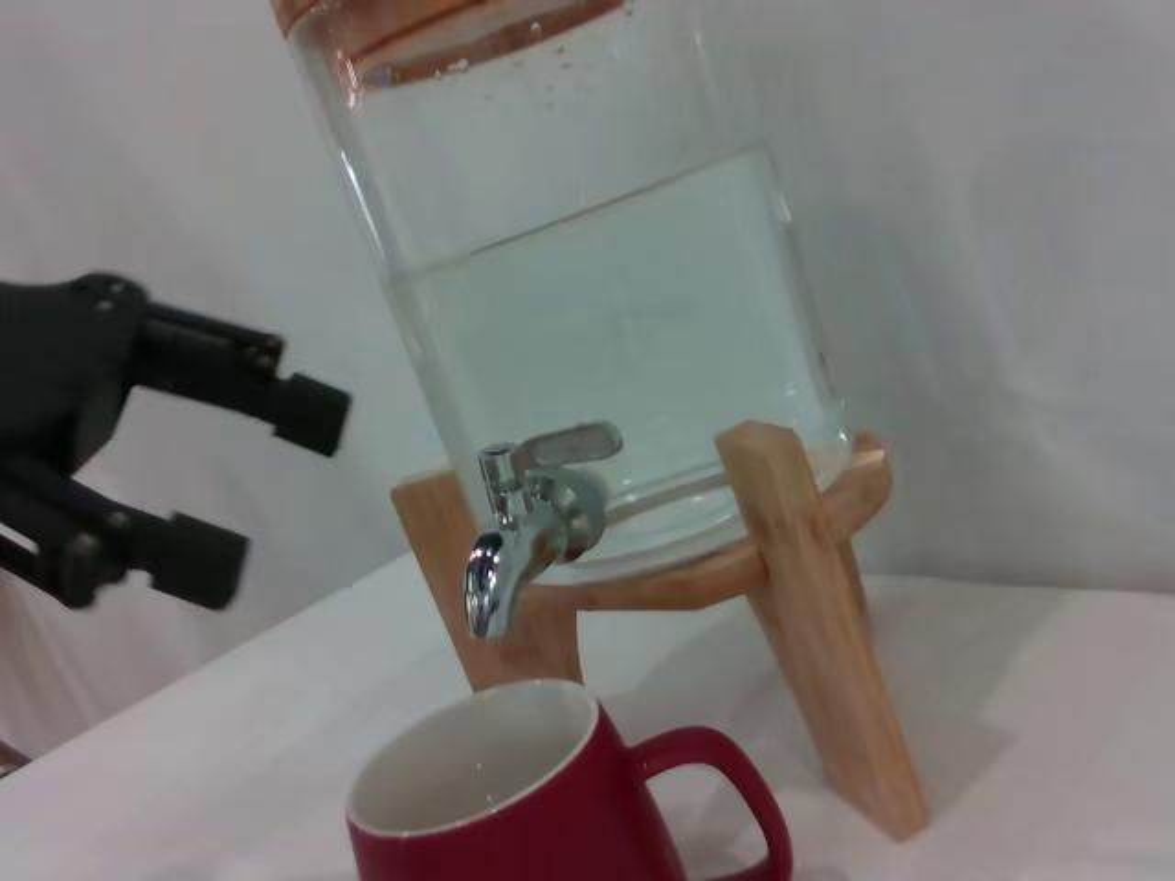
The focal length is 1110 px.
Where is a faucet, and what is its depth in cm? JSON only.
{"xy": [544, 503], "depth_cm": 36.3}
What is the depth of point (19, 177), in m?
1.13
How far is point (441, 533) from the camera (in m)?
0.46
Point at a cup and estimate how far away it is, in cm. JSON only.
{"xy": [540, 797], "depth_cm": 30.1}
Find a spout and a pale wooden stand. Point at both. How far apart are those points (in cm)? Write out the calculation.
Spout: at (511, 555), depth ≈ 35.1 cm
Pale wooden stand: at (794, 568), depth ≈ 34.9 cm
Offset in the image plane ≈ 8.9 cm
Depth offset = 35.1 − 34.9 = 0.2 cm
Distance = √(offset in the image plane² + depth offset²) = √(8.9² + 0.2²) = 8.9 cm
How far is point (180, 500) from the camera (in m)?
1.19
